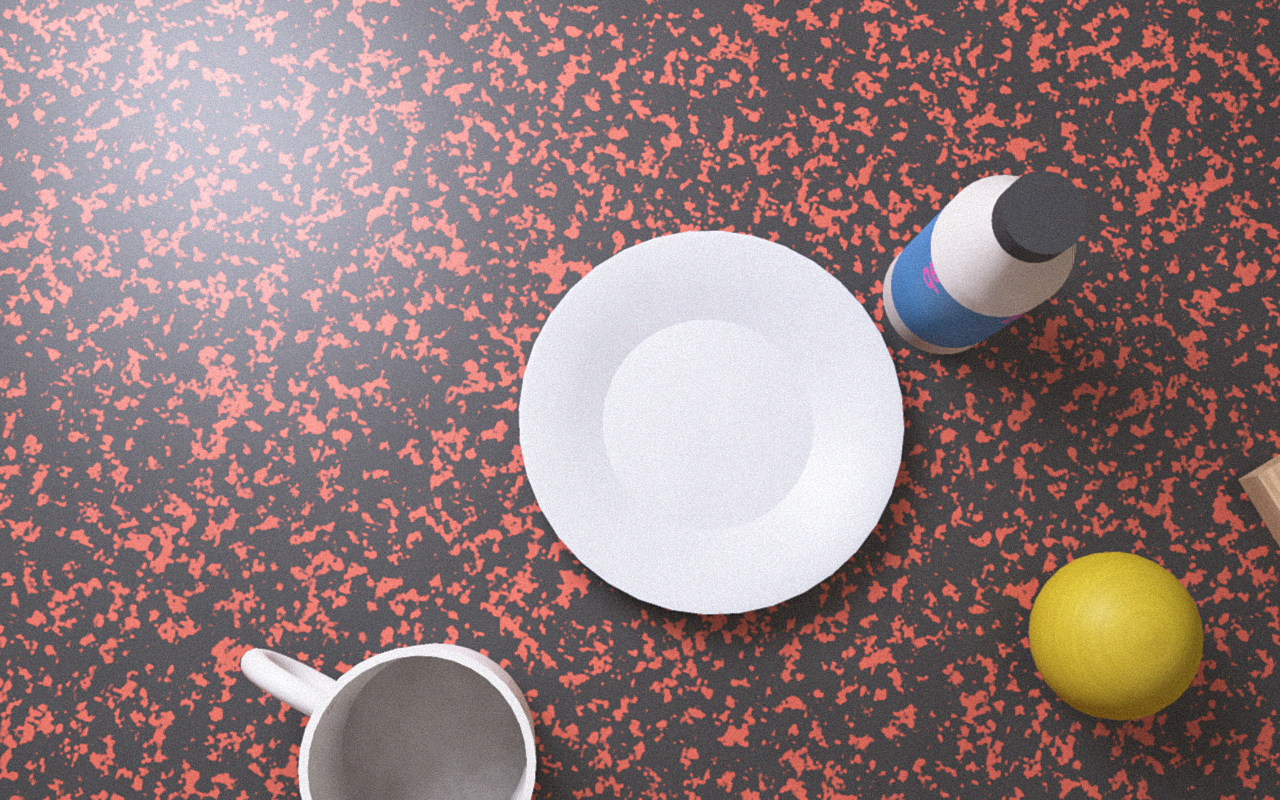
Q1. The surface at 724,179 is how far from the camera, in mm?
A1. around 656 mm

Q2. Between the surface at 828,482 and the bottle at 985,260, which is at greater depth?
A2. the surface at 828,482

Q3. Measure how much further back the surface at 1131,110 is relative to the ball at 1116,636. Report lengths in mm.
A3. around 102 mm

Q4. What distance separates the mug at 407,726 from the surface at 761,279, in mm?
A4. around 235 mm

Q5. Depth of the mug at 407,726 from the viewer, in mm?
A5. around 609 mm

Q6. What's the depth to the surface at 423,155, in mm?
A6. around 648 mm

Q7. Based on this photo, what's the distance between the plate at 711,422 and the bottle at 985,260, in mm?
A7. around 144 mm

